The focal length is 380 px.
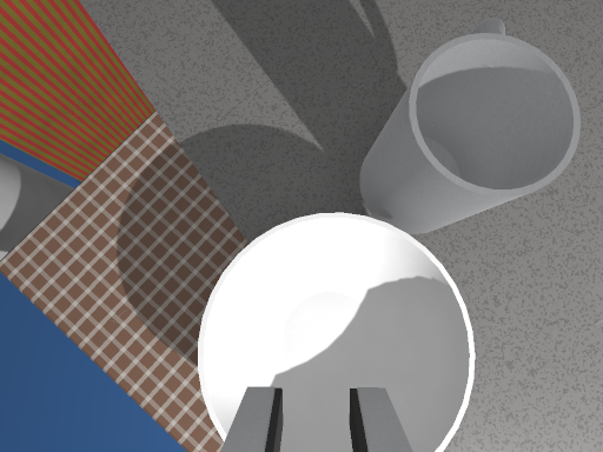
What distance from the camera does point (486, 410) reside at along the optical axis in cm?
24.4

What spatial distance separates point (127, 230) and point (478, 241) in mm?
240

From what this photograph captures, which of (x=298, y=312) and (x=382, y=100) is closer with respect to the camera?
(x=298, y=312)

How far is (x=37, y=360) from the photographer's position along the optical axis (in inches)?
42.23

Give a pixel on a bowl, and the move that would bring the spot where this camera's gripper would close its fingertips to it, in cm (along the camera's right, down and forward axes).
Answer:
(338, 332), offset (2.0, 2.1, 14.4)

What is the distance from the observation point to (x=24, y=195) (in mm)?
277

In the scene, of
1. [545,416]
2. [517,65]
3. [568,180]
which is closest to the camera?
[517,65]

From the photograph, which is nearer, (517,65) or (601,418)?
(517,65)

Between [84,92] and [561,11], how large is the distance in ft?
2.317

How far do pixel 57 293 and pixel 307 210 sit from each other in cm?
17.3

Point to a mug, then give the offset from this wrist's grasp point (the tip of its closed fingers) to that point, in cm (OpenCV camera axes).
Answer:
[474,131], offset (10.2, -10.6, 13.1)

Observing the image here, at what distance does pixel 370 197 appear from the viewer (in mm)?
245

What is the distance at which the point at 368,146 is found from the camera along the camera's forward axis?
0.269 metres

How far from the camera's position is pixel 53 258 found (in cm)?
24.9

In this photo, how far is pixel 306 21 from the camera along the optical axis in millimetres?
284

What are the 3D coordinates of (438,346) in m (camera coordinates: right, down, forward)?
(0.082, 0.072, 0.226)

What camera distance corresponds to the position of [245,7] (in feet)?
0.930

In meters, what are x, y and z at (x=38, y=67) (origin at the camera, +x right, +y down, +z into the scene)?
(-0.398, -0.240, 0.571)

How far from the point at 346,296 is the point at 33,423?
1218 mm
